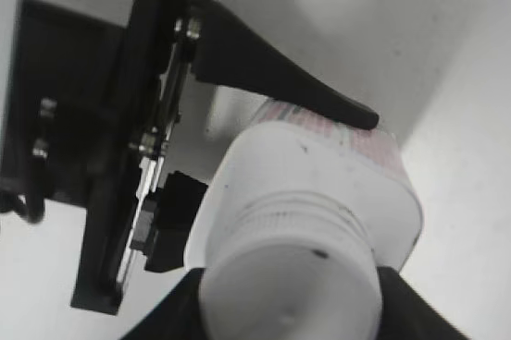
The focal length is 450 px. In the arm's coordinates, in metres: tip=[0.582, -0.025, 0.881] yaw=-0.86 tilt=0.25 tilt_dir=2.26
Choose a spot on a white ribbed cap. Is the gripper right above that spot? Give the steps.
White ribbed cap: at (290, 310)
Spot straight below the gripper: (292, 299)
Gap right in the image ≈ 0.005 m
Gap up in the image ≈ 0.014 m, ignoring height (the point only appears below the landing spot because of the viewpoint)
Image right, in the arm's axes = (cos(yaw), sin(yaw)) = (cos(-0.86), sin(-0.86)) = (0.652, -0.758)
Image up, in the arm's axes = (-sin(yaw), cos(yaw)) = (0.758, 0.652)
Move = gap right × image right + gap up × image up = 0.005 × (0.652, -0.758) + 0.014 × (0.758, 0.652) = (0.014, 0.005) m
Target = tip + move = (0.582, -0.025) + (0.014, 0.005) = (0.596, -0.020) m
Length of the move = √(0.014² + 0.005²) = 0.015 m
Lined up (within 0.02 m)? 0.015 < 0.02, so yes
